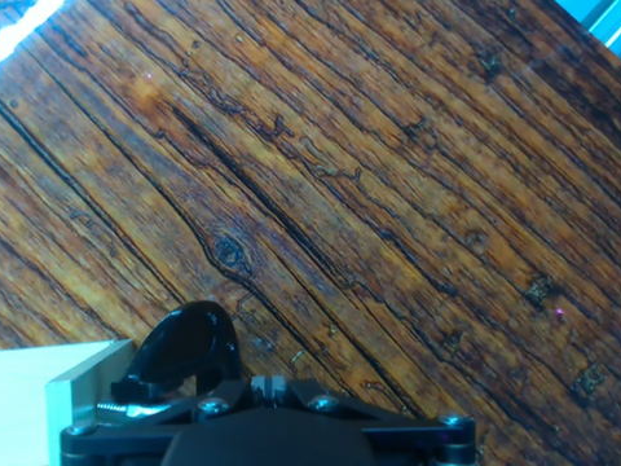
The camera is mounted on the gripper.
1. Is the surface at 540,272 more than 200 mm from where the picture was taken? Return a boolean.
True
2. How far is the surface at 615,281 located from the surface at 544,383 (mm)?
About 95 mm, straight-line.
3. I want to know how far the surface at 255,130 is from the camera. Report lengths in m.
Roughly 0.436 m from the viewpoint.
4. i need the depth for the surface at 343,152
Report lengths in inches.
Close to 17.4 in.
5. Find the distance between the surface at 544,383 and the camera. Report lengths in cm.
It's about 44.7 cm away.
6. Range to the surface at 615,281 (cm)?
Roughly 45.8 cm.
